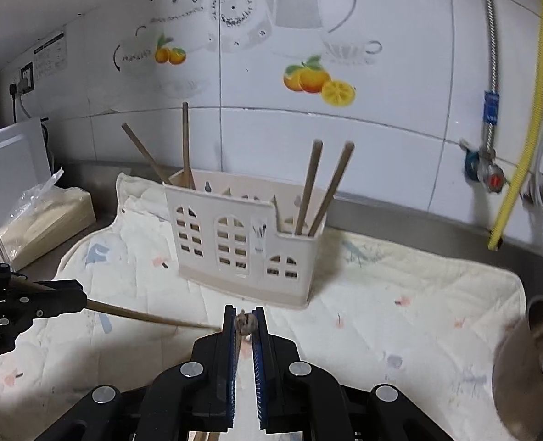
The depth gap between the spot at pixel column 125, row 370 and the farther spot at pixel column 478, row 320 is 8 cm.
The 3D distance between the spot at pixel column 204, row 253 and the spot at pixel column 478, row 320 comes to 42 cm.
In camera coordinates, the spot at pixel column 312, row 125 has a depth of 38 cm.
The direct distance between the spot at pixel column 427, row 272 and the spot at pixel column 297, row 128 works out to 28 cm.
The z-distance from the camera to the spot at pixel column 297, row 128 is 39 cm.
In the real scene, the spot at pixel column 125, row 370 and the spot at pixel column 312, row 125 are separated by 39 cm, point to point.
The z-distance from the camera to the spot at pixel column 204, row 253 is 35 cm.
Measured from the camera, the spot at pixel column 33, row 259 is 39 cm away.
